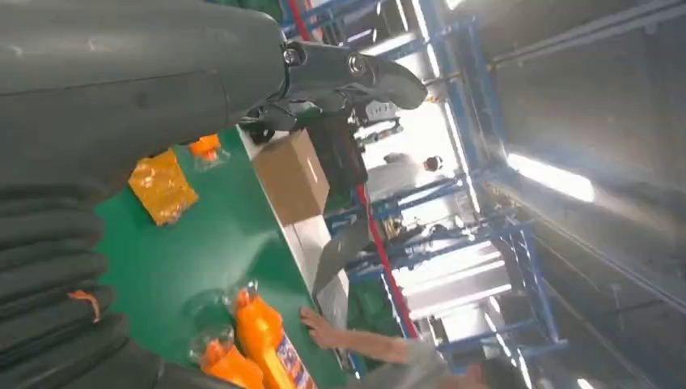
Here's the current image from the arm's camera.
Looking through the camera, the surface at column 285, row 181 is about 98.3cm away.
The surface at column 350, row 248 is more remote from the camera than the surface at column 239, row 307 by 51.9cm.
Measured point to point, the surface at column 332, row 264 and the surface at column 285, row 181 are 31.5cm apart.
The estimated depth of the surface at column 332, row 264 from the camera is 111.4cm.
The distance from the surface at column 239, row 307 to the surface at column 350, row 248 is 55.8cm.
